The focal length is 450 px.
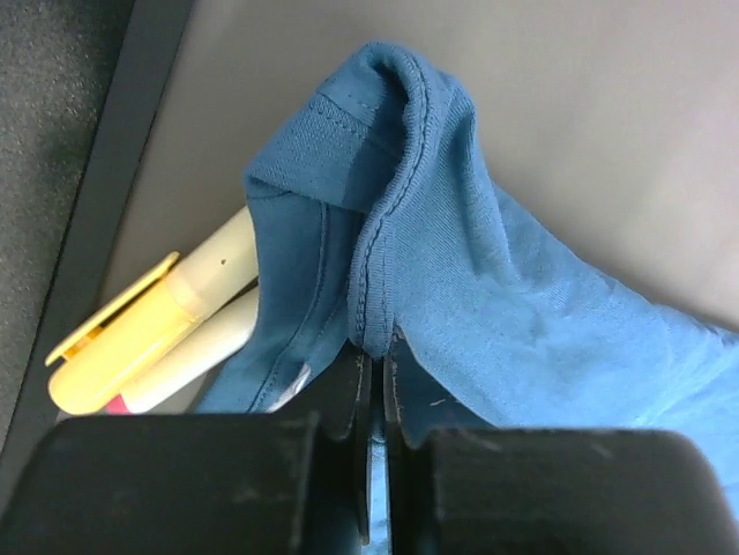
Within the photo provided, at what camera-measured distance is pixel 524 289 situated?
0.503ft

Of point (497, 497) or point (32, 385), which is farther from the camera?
point (32, 385)

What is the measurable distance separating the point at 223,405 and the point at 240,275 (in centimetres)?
5.4

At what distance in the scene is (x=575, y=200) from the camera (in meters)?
0.159

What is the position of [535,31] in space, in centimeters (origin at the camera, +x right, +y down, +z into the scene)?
(4.6, -7.0, 12.8)

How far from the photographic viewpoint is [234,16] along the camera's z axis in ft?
0.336

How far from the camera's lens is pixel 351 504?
6.0 cm

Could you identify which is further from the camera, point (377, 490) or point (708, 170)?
point (708, 170)

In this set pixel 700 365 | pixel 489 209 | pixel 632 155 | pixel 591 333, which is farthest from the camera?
pixel 700 365

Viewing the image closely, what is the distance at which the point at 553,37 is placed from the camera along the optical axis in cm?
13.0

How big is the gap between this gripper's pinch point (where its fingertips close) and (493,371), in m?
0.053

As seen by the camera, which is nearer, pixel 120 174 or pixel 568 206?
pixel 120 174

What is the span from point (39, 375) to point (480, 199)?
130mm

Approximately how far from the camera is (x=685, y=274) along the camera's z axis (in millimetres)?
199

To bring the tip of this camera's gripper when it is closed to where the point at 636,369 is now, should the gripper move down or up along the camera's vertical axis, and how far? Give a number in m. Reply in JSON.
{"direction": "down", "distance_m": 0.021}

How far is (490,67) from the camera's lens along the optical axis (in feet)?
0.419

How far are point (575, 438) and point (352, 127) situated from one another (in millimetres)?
93

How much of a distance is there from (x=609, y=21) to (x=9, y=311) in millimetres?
185

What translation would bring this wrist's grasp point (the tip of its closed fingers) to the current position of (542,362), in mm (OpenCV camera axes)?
(66, 15, 32)

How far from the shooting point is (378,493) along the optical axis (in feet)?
0.408

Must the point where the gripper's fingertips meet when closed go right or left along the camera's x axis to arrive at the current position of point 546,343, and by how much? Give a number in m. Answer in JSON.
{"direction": "right", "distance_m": 0.066}

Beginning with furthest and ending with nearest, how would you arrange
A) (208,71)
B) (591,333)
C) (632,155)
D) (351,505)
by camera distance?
(591,333)
(632,155)
(208,71)
(351,505)

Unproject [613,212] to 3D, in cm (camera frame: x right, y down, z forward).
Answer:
(8.9, -2.5, 16.8)

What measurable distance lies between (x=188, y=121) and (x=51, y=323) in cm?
6.4

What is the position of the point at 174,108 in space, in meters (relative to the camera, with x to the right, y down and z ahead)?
(-0.048, -0.040, 0.107)

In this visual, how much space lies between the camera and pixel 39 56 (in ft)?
0.305

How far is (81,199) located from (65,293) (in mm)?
26
